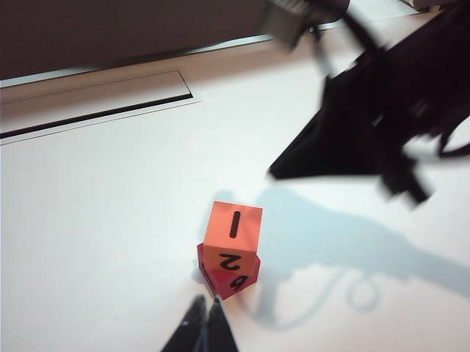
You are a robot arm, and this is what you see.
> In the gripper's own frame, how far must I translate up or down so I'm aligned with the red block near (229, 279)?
You'd move 18 centimeters down.
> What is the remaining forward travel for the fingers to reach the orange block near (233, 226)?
19 centimeters along the approach axis.
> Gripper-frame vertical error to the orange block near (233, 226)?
Move 12 centimeters down.
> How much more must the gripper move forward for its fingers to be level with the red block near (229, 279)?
Roughly 18 centimeters ahead of the tips.
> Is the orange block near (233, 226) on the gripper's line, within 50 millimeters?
No
